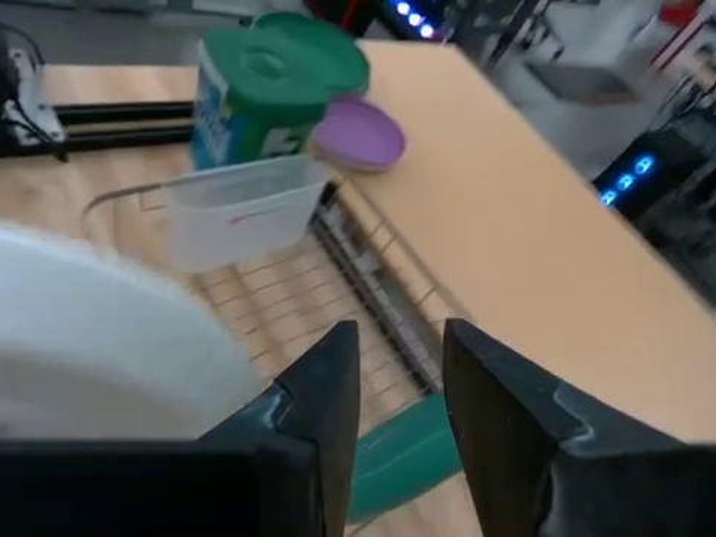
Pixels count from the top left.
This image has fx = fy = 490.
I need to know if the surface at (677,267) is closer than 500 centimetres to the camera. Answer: Yes.
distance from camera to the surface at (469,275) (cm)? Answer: 80.4 centimetres or so.
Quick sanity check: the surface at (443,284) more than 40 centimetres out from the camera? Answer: Yes.
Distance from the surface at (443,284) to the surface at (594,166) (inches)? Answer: Roughly 107.1 inches.
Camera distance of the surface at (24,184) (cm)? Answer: Maybe 57.4 centimetres.
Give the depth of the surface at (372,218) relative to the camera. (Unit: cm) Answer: Roughly 79.7 centimetres.
